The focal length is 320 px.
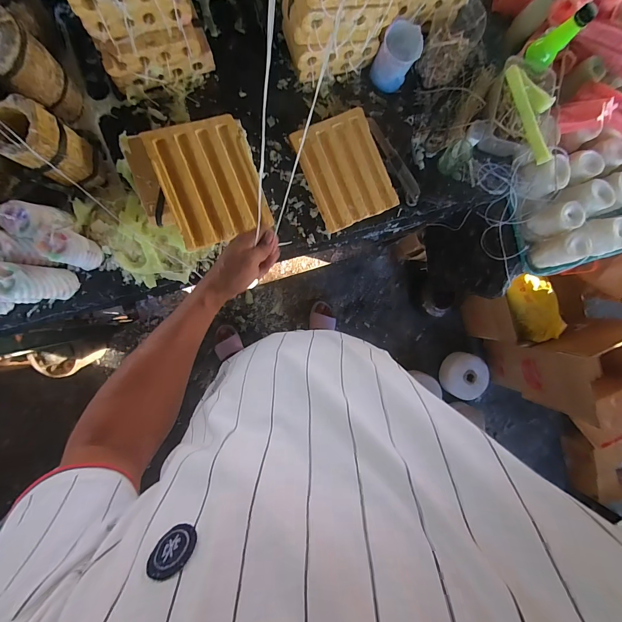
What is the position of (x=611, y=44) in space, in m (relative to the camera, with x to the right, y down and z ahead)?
(0.672, -0.598, 0.706)

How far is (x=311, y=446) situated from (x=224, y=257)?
297 millimetres

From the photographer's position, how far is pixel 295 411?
0.264 m

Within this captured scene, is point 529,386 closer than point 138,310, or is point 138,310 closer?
point 138,310

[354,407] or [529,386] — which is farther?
[529,386]

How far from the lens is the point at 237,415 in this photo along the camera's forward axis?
0.282m

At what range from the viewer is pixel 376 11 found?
0.526m

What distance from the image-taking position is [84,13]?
474 millimetres

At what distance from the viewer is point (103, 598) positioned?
157 millimetres

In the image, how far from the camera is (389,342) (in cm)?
154.8

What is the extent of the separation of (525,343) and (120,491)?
1430 mm

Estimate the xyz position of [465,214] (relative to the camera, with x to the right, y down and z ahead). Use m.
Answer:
(0.460, -0.287, 0.936)

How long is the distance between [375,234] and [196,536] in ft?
2.493

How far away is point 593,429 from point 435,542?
1.336 m

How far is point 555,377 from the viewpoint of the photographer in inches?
47.20

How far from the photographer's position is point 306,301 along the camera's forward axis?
57.37 inches

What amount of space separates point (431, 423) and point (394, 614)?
0.387 ft

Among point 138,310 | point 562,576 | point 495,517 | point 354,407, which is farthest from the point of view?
point 138,310

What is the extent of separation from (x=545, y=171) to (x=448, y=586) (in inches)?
31.98

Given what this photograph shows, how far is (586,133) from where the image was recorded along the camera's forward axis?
0.692 meters

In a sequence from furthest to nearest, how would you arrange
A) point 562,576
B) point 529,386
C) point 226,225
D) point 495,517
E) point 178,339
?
point 529,386
point 226,225
point 178,339
point 495,517
point 562,576

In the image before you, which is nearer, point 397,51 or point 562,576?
point 562,576

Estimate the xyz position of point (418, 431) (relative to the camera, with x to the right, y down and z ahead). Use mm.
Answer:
(76, 86, 224)
